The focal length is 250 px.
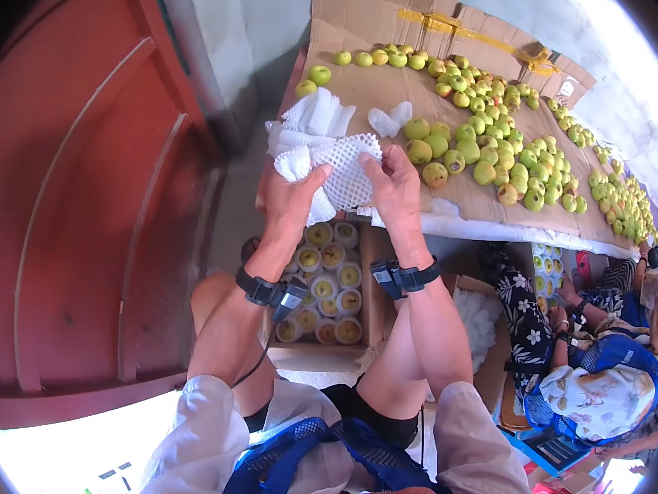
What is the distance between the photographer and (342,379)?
781 millimetres

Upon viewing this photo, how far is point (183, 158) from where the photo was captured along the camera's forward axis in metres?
0.687

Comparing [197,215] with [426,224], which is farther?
[197,215]

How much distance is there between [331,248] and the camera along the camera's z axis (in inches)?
29.55

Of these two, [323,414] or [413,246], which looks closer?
[413,246]

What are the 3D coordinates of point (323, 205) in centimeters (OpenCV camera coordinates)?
(-0.8, -6.1, 37.1)

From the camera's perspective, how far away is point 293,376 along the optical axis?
30.80 inches

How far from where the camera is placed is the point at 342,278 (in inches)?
29.01

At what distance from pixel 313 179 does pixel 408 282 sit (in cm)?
19.1

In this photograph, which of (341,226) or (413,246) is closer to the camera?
(413,246)

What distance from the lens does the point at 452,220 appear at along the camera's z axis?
512 millimetres

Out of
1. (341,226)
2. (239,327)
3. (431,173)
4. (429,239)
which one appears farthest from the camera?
(429,239)

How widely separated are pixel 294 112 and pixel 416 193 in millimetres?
385

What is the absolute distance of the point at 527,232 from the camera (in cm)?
51.2

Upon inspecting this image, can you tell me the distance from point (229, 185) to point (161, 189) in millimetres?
408

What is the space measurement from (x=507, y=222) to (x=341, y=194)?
448mm

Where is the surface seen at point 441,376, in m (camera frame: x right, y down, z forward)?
(0.173, 0.198, 0.323)

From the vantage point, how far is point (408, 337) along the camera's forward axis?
15.45 inches

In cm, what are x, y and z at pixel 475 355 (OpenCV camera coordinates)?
(48.3, 35.2, 67.4)

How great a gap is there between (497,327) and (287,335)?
0.681m

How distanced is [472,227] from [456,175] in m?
0.136

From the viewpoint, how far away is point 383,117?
0.557 meters

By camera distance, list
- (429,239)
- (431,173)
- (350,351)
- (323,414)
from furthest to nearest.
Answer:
(429,239) → (350,351) → (431,173) → (323,414)
